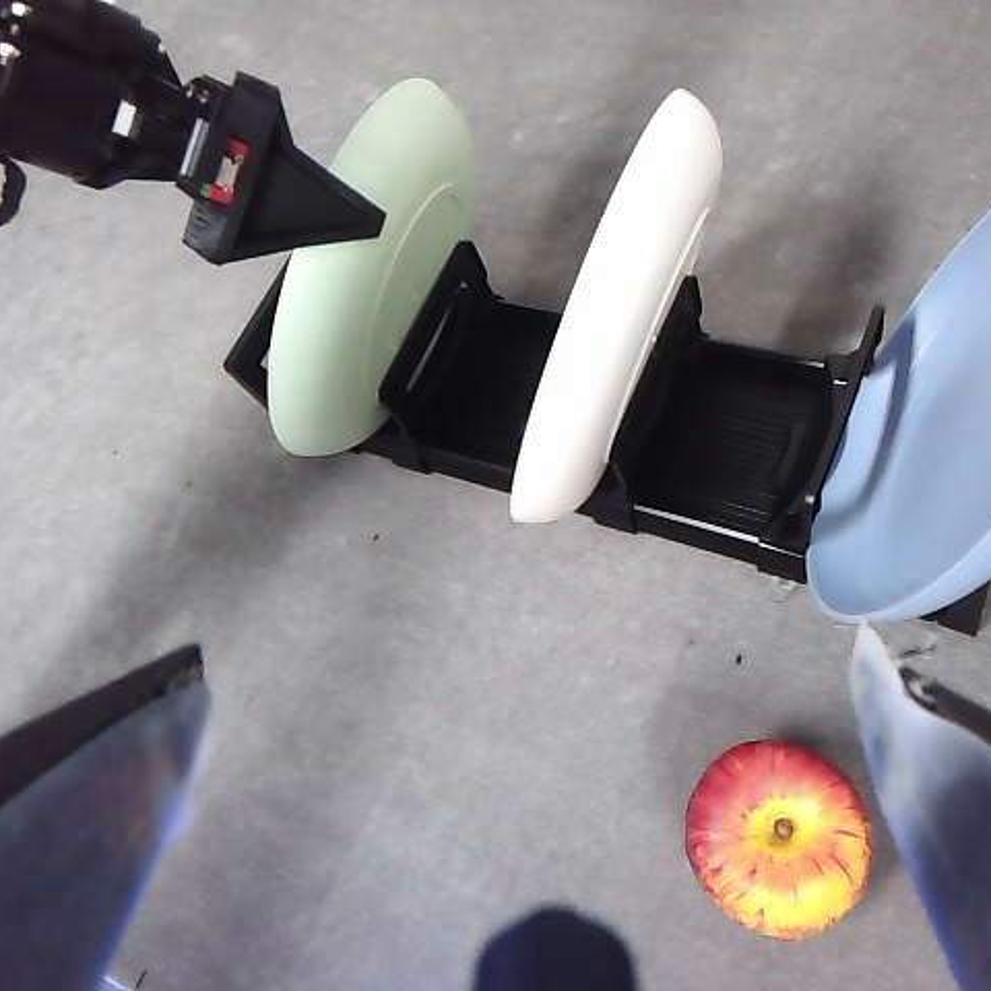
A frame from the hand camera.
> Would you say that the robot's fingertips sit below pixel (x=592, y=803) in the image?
No
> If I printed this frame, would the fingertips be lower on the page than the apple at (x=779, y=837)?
No
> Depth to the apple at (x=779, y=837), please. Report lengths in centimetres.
Approx. 34.4 cm
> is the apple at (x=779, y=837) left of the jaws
No
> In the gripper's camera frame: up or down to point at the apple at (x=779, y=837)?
Down
